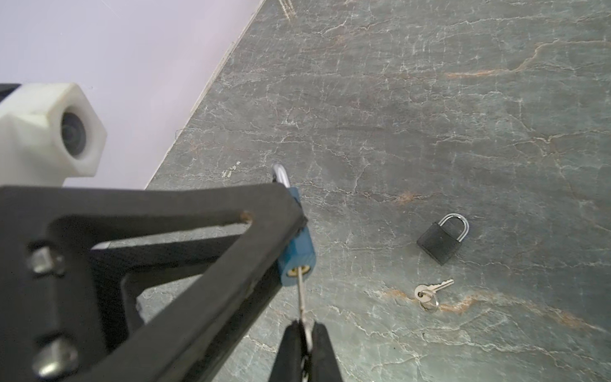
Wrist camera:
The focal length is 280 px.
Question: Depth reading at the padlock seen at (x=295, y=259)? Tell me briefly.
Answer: 3.6 inches.

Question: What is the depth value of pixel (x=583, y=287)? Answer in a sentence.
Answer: The camera is 9.7 inches from pixel (x=583, y=287).

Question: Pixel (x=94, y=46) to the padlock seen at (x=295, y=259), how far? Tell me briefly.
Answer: Just about 20.1 inches.

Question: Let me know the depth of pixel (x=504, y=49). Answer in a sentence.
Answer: Pixel (x=504, y=49) sits about 13.7 inches away.

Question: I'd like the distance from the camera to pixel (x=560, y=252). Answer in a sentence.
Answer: Pixel (x=560, y=252) sits about 10.3 inches away.

